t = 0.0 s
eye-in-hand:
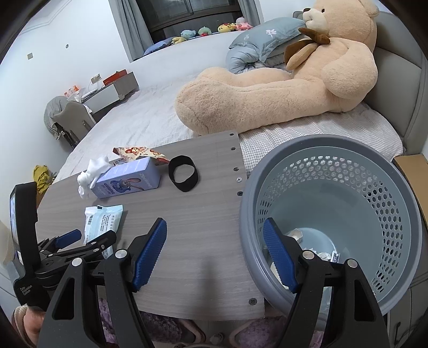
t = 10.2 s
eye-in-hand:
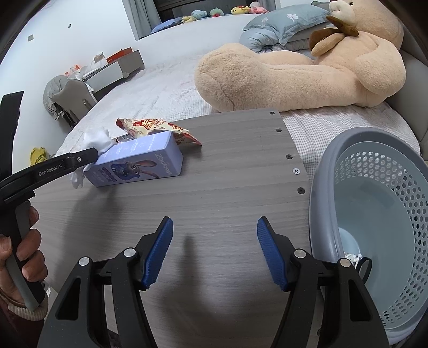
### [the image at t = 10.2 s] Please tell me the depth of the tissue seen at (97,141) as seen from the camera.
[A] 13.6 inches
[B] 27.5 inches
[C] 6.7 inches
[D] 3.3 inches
C

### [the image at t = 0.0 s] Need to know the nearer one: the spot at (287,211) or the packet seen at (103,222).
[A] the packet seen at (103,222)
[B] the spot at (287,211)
A

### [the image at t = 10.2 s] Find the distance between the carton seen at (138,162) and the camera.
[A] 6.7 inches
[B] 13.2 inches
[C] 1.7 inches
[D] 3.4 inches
A

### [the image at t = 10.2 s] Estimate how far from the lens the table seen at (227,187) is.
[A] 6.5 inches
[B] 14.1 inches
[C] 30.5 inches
A

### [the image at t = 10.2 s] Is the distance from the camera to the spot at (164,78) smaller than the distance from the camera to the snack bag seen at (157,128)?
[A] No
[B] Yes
A

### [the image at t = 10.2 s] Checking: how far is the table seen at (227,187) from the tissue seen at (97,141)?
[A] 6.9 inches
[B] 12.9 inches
A

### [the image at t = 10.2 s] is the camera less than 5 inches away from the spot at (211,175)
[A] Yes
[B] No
B

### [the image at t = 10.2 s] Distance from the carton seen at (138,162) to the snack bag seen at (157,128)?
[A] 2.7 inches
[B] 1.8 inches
B

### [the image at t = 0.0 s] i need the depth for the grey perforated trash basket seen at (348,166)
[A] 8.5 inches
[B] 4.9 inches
A

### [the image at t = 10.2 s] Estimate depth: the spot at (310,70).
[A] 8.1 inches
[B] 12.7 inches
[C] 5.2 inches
B

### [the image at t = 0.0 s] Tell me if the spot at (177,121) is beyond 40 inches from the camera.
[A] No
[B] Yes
A

